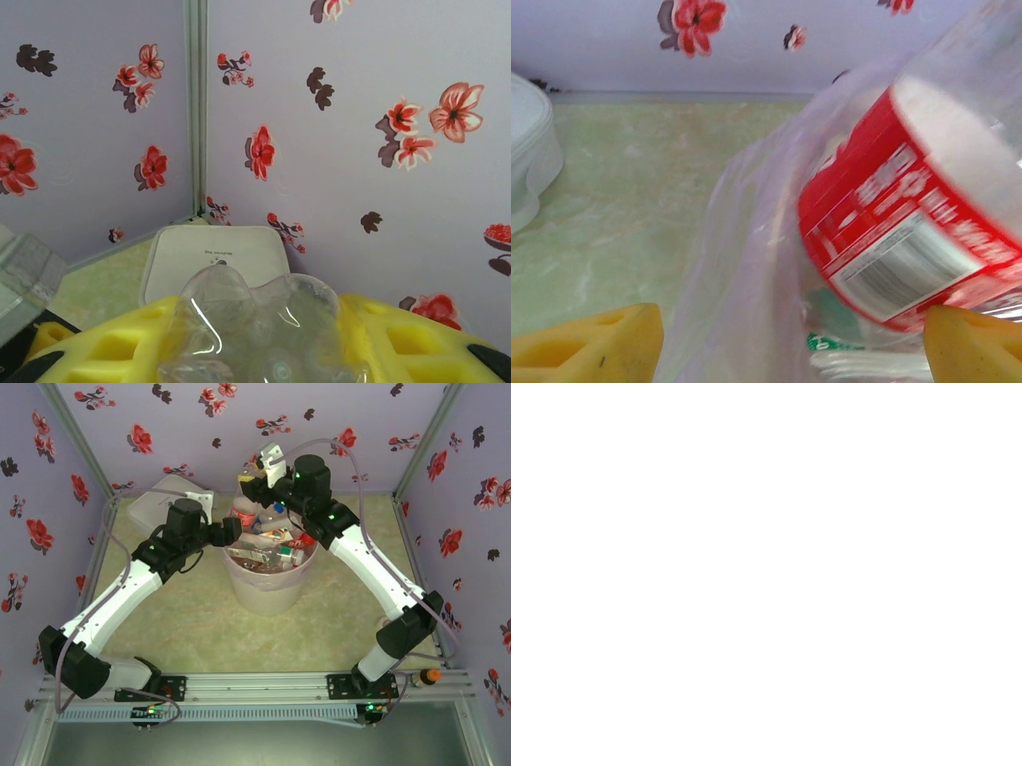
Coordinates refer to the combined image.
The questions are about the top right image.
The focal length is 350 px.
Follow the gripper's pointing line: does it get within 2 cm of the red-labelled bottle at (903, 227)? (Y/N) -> N
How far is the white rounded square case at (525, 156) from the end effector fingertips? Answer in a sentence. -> The gap is 33.7 cm.
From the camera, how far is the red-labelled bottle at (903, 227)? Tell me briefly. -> Estimated at 8.3 cm.
